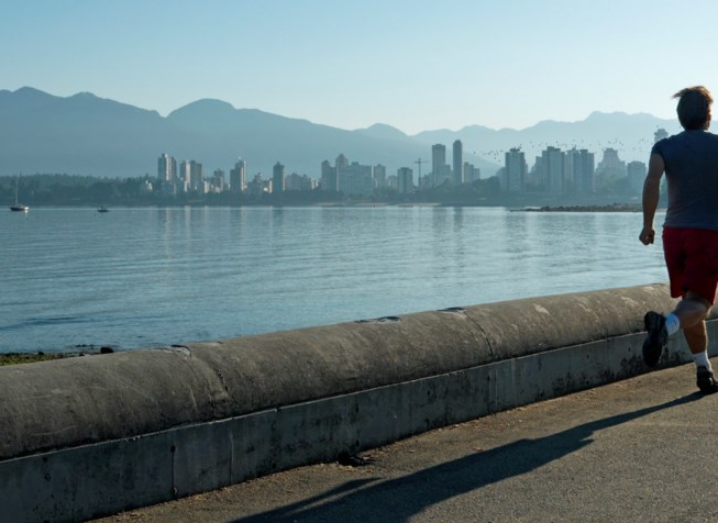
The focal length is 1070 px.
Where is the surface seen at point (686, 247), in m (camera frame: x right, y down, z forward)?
(2.09, -0.09, 6.79)

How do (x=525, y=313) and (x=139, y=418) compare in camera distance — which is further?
(x=525, y=313)

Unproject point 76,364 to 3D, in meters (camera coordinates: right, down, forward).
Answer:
(-1.26, 0.46, 4.84)

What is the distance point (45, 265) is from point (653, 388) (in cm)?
6196

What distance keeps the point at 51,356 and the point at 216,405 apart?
1951cm

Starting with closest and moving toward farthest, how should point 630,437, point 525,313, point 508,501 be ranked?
point 508,501, point 630,437, point 525,313

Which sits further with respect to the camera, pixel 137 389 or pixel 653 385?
pixel 653 385

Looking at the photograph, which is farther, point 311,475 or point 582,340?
point 582,340

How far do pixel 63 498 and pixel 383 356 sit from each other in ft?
6.56

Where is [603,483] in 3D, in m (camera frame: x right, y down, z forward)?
(1.11, 1.01, 4.89)

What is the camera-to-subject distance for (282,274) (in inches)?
2202

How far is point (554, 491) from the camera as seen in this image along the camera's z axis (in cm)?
478

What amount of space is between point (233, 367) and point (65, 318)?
32.1m

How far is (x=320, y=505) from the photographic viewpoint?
4706 mm

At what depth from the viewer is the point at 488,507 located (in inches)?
180

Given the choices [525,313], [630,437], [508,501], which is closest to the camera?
[508,501]

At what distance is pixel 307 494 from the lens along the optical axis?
490 cm

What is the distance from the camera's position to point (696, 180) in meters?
6.76

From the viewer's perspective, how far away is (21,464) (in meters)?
4.26

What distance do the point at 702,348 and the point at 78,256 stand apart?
7209cm

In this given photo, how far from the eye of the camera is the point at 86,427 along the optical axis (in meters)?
4.50

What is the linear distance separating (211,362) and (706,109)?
3748mm

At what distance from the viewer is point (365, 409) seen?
5678 mm
